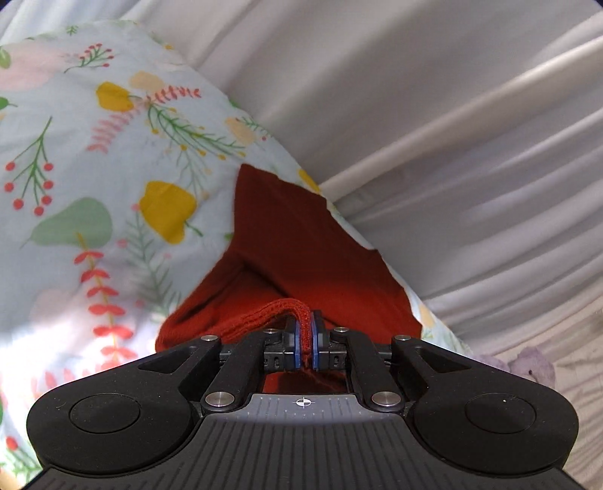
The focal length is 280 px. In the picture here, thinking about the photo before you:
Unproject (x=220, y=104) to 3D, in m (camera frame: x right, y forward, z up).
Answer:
(-0.145, 0.436, 0.257)

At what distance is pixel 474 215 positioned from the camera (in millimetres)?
562

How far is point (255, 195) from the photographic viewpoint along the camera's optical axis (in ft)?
1.252

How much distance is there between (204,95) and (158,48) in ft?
0.493

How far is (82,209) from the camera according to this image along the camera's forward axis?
0.672 feet

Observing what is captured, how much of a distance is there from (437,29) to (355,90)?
19.6 centimetres

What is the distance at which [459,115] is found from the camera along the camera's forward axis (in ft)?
1.288

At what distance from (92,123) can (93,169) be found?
0.073 metres

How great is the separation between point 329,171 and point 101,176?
0.435 m

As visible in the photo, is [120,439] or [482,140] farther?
[482,140]

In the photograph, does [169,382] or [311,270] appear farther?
[311,270]

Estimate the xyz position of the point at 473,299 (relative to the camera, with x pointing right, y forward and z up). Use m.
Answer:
(0.517, 0.726, -0.151)

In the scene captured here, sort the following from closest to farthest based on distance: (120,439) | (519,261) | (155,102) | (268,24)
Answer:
1. (120,439)
2. (155,102)
3. (268,24)
4. (519,261)

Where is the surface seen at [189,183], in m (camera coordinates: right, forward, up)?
(-0.141, 0.324, 0.083)

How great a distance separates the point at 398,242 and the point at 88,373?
670mm

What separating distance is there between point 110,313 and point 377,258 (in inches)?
19.96

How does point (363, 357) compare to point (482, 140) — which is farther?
point (482, 140)

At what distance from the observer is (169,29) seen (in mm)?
378

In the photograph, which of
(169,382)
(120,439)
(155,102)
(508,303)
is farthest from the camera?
(508,303)

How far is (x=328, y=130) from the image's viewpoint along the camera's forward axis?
50.7 cm

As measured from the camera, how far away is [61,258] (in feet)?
0.565

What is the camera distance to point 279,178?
1.536 ft

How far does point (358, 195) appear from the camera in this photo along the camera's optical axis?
24.03 inches
